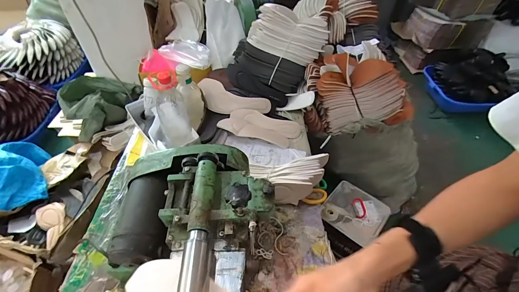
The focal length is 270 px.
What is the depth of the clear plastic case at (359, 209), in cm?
113.4
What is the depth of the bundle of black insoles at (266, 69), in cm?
101.8
